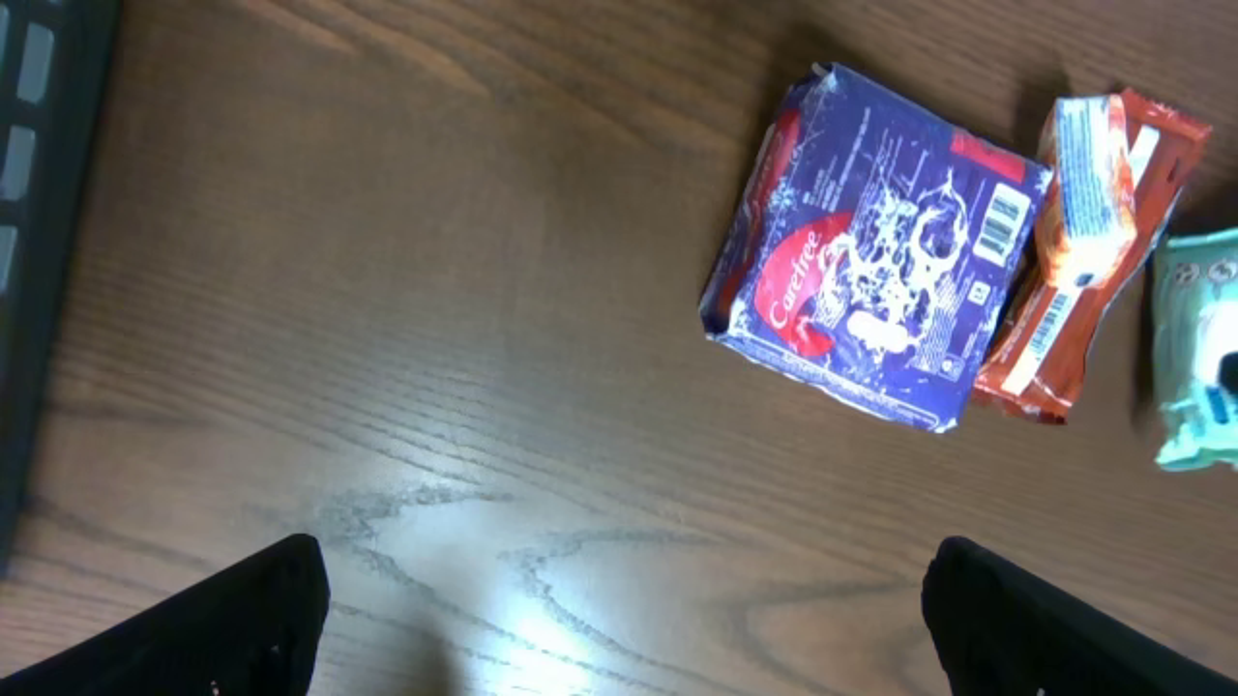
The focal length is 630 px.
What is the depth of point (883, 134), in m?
0.255
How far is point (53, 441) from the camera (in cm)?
28.4
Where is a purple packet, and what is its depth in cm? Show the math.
Position in the image: (857, 287)
Edges: (819, 387), (927, 113)
Size in pixels = √((927 - 819)² + (387 - 113)²) = 295 px
Real size ≈ 12.3 cm
Depth = focal length × real size / size in pixels = 630 × 12.3 / 295 = 26.3 cm
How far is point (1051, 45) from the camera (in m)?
0.318
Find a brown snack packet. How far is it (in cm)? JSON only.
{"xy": [1030, 383], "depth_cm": 30.7}
